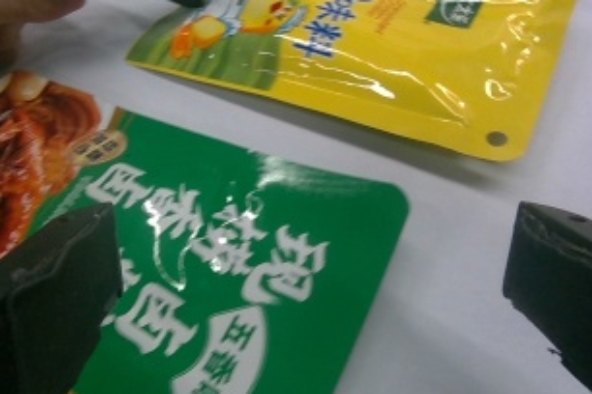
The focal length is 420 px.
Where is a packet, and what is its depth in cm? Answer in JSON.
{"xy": [409, 47], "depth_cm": 18.1}
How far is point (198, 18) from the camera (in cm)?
22.2
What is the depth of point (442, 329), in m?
0.131
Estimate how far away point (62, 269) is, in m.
0.070
